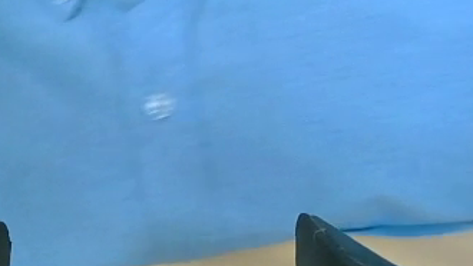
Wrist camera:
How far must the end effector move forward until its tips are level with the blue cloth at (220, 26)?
5.0 in
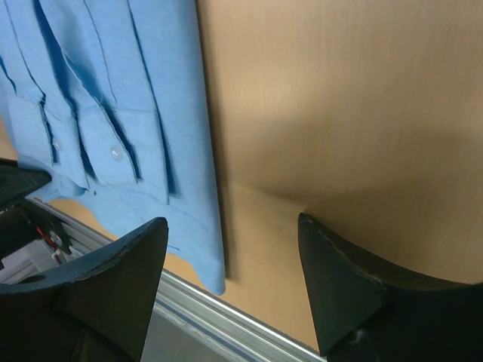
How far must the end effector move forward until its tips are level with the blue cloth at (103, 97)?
2.8 in
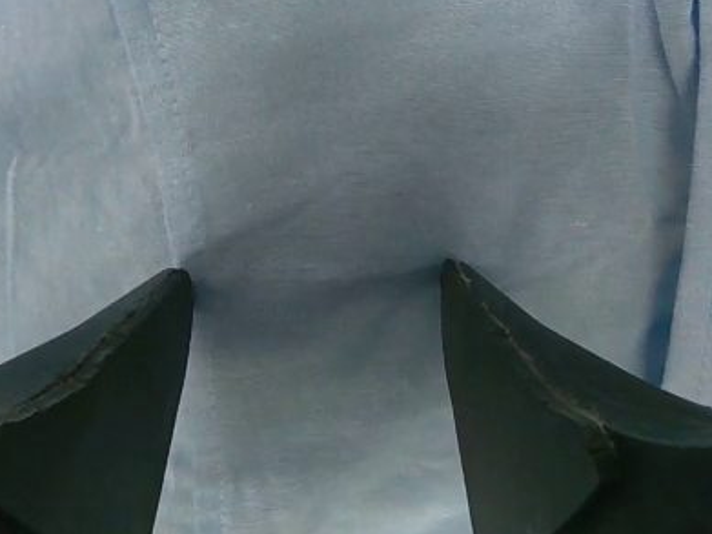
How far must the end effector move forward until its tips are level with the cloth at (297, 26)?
1.1 in
